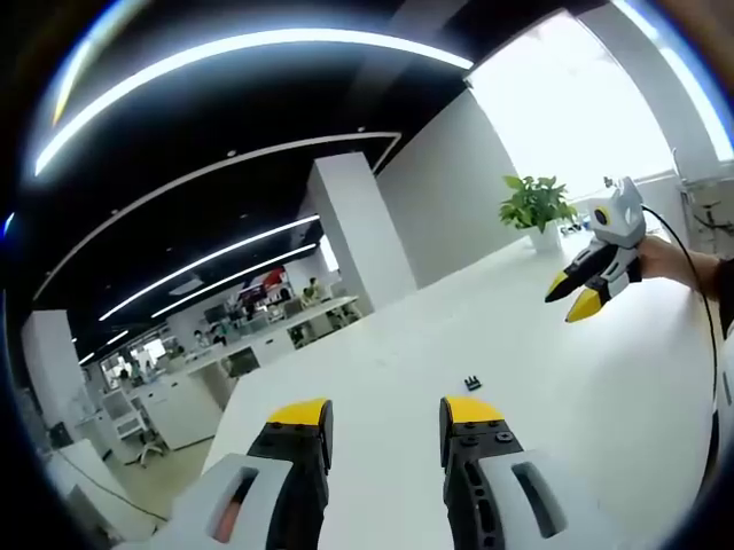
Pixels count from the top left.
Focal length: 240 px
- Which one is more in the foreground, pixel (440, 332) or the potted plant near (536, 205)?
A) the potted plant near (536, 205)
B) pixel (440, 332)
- B)
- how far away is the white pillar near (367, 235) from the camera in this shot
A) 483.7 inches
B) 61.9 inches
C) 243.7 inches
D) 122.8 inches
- D)
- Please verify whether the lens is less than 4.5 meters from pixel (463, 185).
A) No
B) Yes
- B)
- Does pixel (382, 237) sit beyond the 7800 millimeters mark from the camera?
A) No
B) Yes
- A)
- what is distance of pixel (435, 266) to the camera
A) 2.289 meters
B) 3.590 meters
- B)
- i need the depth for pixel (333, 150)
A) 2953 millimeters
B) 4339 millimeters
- A)
